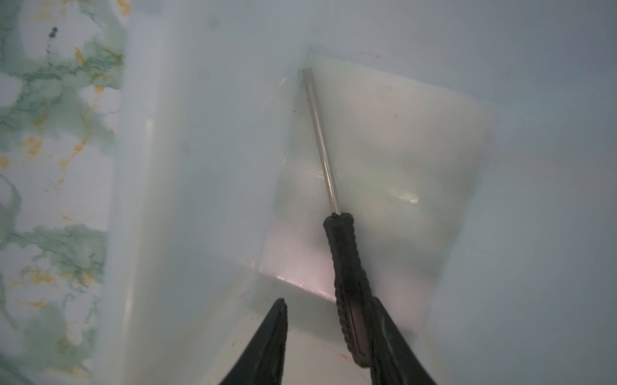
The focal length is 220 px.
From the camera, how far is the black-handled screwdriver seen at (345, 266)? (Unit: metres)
The black-handled screwdriver seen at (345, 266) is at a depth of 0.108m.
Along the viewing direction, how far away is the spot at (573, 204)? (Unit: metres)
Along the camera's viewing axis, the spot at (573, 204) is 0.099m out.
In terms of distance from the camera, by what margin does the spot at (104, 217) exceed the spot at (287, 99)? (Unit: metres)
The difference in camera distance, the spot at (104, 217) minus the spot at (287, 99), is 0.033m.
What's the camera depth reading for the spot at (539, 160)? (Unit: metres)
The camera's distance to the spot at (539, 160) comes out to 0.099m.
